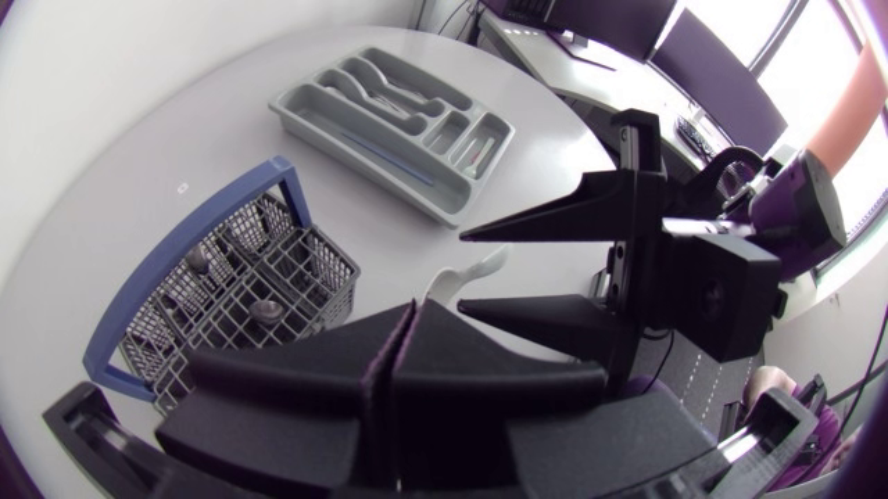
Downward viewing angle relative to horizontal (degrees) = 58
